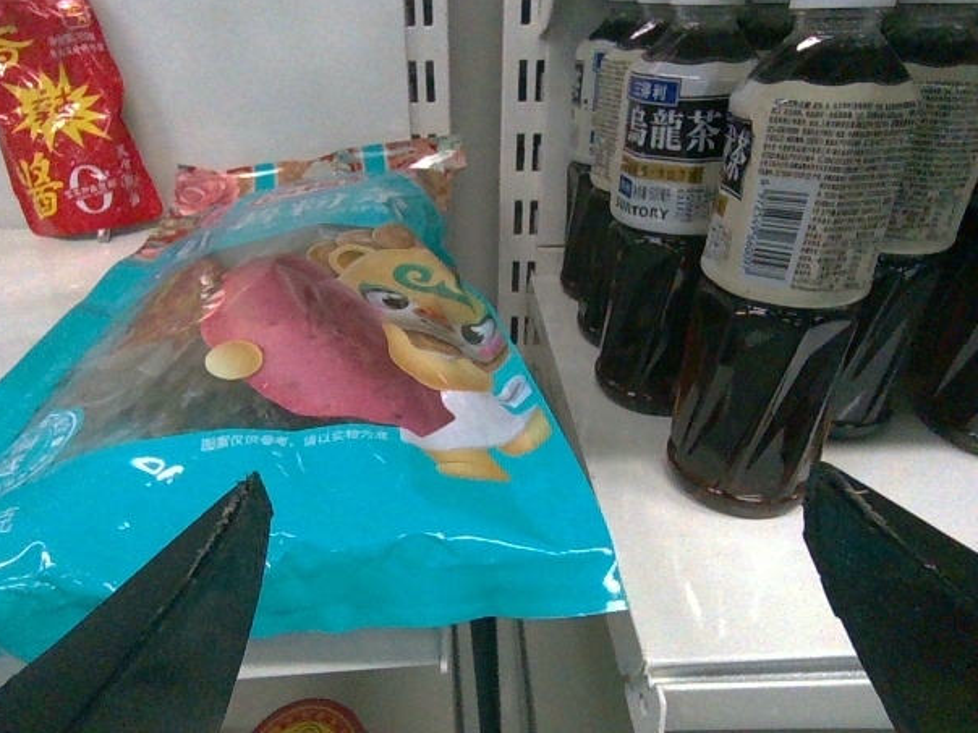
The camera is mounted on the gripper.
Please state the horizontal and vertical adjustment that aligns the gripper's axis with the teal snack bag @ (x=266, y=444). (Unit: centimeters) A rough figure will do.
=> left by 7 centimetres and down by 5 centimetres
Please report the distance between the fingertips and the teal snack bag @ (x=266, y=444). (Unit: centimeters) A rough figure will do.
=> 12 centimetres
